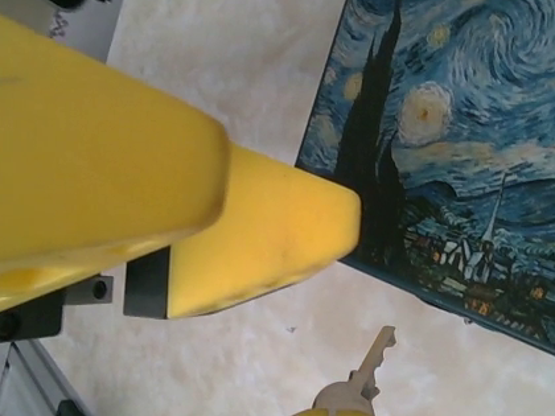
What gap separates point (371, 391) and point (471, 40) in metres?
0.122

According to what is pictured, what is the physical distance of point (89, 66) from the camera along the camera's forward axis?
0.213 ft

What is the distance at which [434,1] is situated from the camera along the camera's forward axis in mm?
191

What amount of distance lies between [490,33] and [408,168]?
5.2 centimetres

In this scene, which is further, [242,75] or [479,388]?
[242,75]

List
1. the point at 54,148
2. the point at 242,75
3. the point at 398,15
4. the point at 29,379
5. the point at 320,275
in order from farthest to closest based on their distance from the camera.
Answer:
1. the point at 29,379
2. the point at 242,75
3. the point at 320,275
4. the point at 398,15
5. the point at 54,148

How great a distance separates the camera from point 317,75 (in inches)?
13.82

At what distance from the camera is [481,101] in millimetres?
167

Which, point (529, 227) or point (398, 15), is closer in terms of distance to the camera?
point (529, 227)

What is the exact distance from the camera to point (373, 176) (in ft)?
0.648

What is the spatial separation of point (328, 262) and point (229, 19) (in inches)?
14.42

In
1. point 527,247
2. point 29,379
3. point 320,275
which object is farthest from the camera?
point 29,379

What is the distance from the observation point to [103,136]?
6.5cm

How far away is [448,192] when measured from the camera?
17.0 centimetres

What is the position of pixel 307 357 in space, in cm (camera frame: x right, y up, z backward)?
(1.8, -8.9, -30.4)

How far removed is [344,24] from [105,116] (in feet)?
0.599

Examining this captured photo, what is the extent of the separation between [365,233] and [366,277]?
9.5cm

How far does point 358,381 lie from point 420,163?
8.7cm

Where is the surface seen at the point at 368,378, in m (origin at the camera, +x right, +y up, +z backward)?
(0.023, -0.043, -0.127)

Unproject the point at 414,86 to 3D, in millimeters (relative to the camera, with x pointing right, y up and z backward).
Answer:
(51, 45, -191)

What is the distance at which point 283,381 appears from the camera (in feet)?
1.031

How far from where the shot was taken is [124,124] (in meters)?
0.066

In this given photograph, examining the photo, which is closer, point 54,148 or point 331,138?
point 54,148
